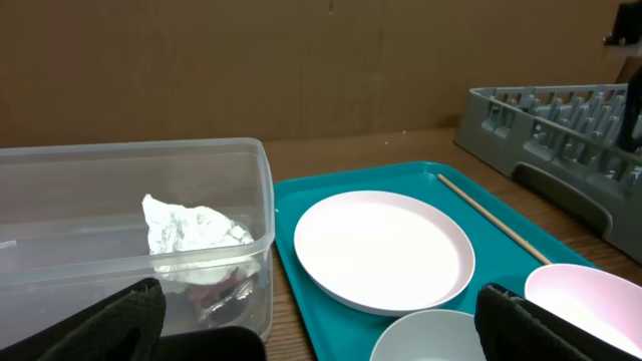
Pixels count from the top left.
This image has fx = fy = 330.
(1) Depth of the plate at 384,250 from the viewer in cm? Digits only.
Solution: 36
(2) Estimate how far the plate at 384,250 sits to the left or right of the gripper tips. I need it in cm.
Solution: right by 7
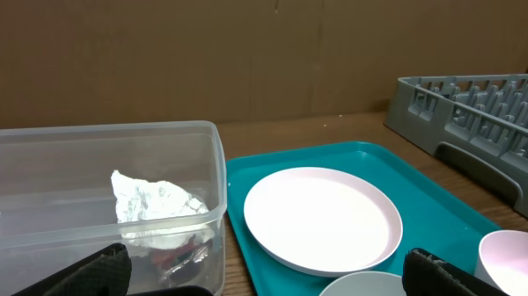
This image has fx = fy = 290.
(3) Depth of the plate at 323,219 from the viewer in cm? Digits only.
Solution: 36
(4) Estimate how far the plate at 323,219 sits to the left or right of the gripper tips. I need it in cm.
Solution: right by 7
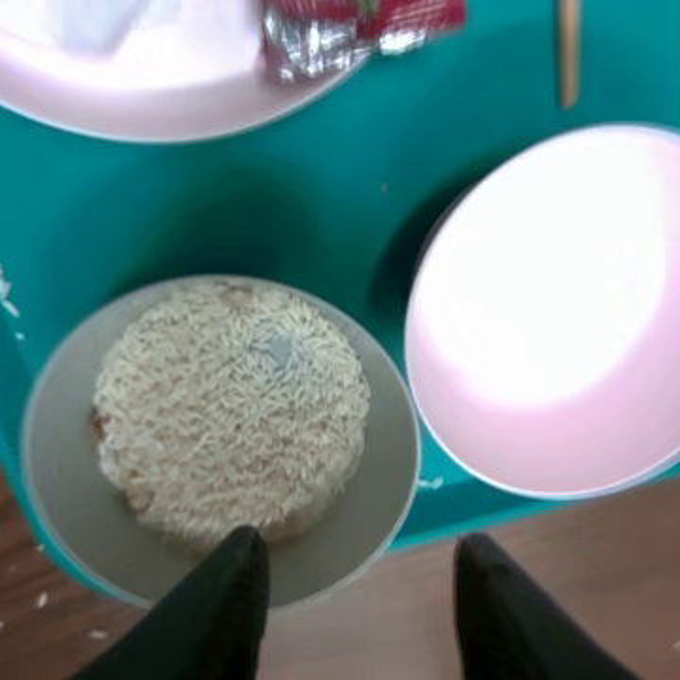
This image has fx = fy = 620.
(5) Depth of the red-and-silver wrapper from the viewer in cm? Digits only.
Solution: 17
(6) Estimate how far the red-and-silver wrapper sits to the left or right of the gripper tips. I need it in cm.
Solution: left by 1
